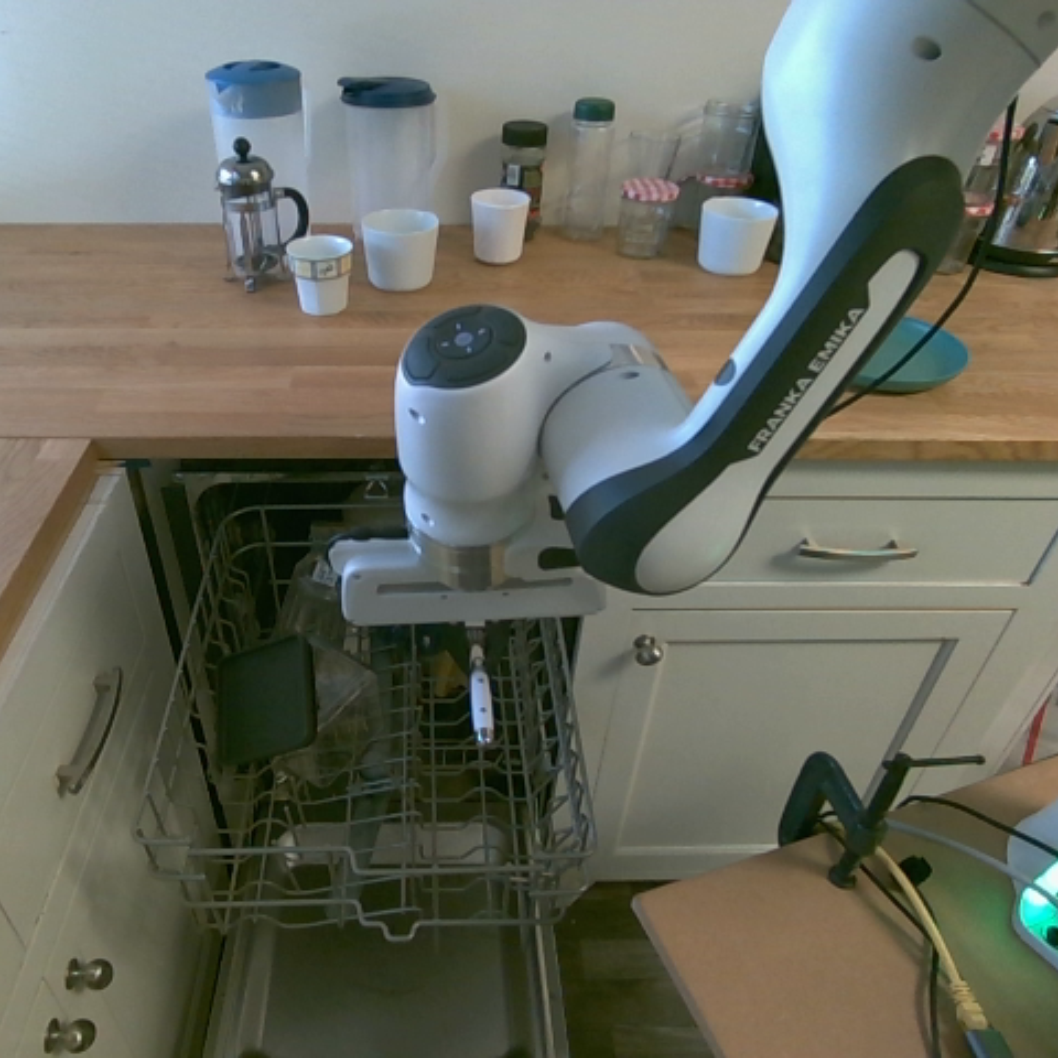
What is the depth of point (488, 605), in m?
0.654
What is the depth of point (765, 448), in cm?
44.7
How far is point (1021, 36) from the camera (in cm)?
36.9
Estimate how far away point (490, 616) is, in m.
0.666
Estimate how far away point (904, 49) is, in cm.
37.6
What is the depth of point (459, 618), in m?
0.669
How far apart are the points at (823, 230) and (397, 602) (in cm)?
37.5
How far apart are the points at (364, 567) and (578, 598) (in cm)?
16.0
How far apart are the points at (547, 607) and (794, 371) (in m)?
0.284
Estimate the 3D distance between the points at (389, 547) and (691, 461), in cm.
24.5
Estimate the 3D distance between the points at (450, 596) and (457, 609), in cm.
1.7
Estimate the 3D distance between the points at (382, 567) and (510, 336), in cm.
20.5
